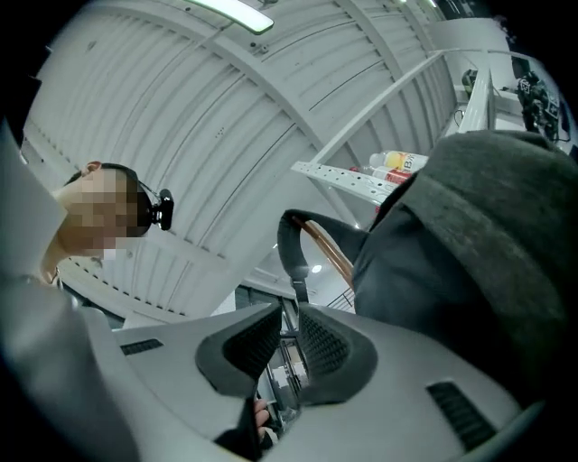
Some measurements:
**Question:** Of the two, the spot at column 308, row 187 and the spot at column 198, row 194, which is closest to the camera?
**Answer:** The spot at column 198, row 194.

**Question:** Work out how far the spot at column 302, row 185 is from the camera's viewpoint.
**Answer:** 1.62m.

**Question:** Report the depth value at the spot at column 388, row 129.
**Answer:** 0.49m.

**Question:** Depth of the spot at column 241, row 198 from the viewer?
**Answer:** 1.46m.

